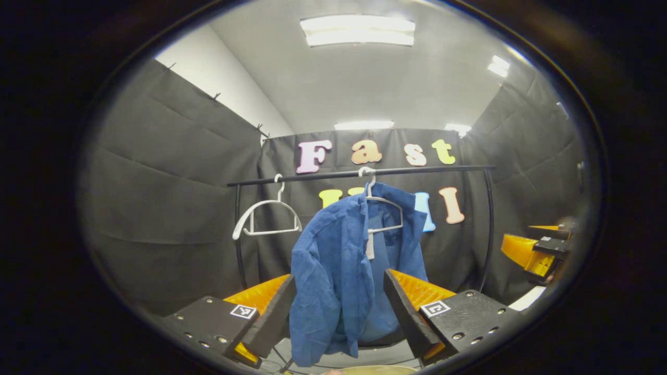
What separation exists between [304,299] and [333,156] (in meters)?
1.163

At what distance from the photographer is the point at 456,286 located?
67.1 cm

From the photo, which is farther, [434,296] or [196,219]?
[196,219]

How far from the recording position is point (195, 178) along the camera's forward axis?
2.382 feet

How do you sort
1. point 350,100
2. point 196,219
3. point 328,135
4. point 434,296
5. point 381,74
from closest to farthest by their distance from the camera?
point 434,296 < point 196,219 < point 328,135 < point 381,74 < point 350,100

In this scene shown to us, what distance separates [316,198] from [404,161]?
0.698 meters

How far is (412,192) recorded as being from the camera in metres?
0.997

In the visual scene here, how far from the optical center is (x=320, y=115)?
2.794 metres

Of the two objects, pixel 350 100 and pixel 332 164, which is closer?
pixel 332 164

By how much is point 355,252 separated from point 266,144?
4.767 ft

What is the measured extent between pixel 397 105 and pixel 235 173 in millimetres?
2561

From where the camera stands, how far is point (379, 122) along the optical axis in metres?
2.781

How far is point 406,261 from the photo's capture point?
42.6 cm

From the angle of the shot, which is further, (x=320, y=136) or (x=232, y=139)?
(x=320, y=136)

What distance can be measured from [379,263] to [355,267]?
13.4cm

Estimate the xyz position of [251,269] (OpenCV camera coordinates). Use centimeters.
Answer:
(-56.3, 63.2, 91.5)

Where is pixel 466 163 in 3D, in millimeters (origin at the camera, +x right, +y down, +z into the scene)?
(983, -206, 932)

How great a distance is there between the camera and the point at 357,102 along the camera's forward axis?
7.877 feet

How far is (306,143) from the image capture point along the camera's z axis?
4.505ft

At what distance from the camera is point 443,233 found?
2.761ft

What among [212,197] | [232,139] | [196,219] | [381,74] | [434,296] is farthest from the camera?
[381,74]

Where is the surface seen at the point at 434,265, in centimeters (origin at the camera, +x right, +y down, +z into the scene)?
(62.4, 54.6, 78.9)

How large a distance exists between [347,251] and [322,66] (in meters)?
2.438
